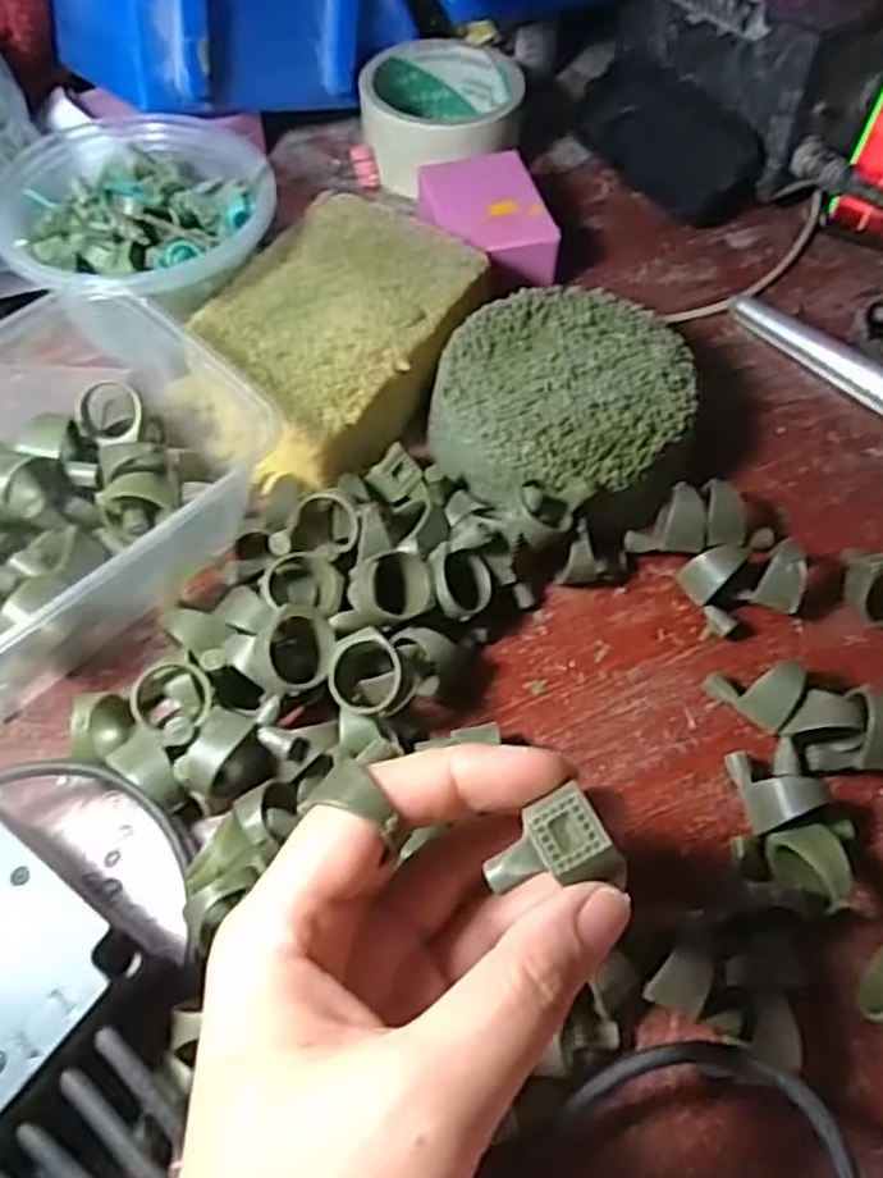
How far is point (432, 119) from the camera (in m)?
0.421
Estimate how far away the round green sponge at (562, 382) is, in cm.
33.0
